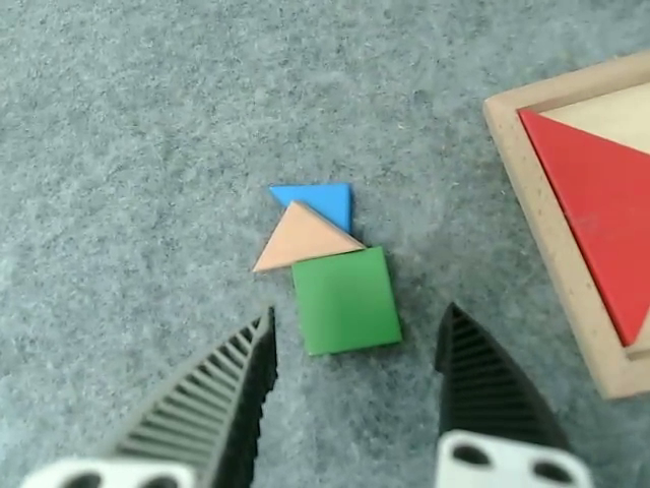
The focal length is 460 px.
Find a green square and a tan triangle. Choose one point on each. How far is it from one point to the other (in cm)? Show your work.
Green square: pixel (346, 302), depth ≈ 15.1 cm
Tan triangle: pixel (303, 236), depth ≈ 15.9 cm
Gap across the image ≈ 2.7 cm
Depth gap = 15.9 - 15.1 = 0.8 cm
Straight-line distance = √(gap across the image² + depth gap²) = √(2.7² + 0.8²) = 2.8 cm
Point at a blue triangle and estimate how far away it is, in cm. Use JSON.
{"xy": [330, 200], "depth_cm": 17.0}
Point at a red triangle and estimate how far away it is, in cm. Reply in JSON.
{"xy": [599, 177], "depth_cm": 15.6}
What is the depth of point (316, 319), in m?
0.152
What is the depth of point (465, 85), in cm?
17.9
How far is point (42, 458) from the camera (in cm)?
17.0
